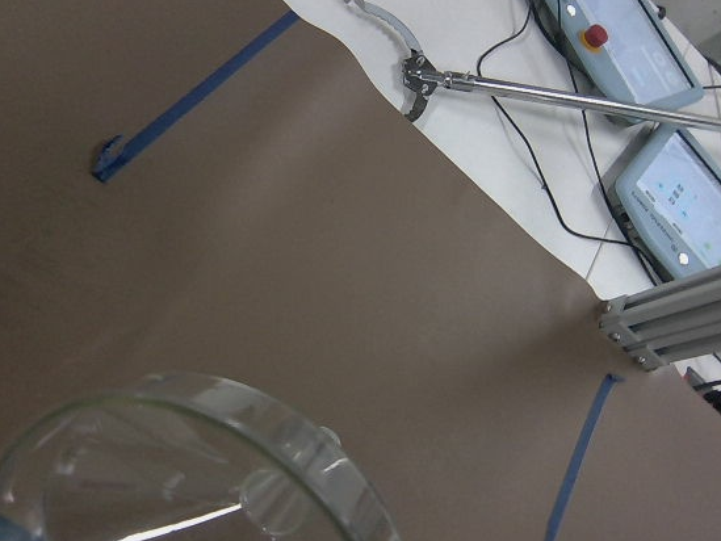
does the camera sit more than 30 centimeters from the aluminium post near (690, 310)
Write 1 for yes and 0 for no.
1

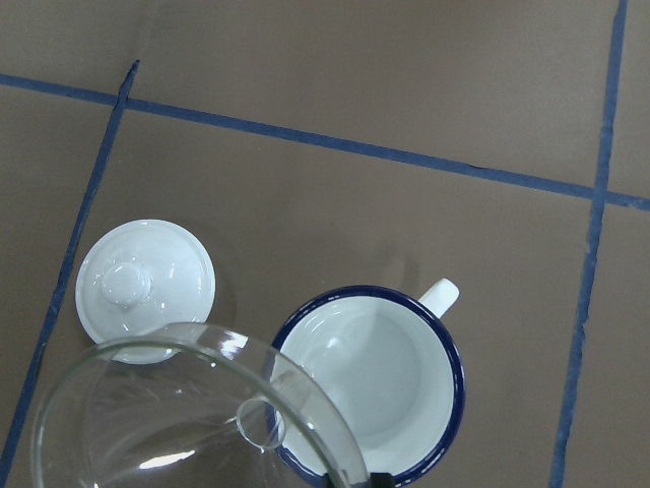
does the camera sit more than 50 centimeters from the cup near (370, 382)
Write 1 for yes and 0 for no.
0

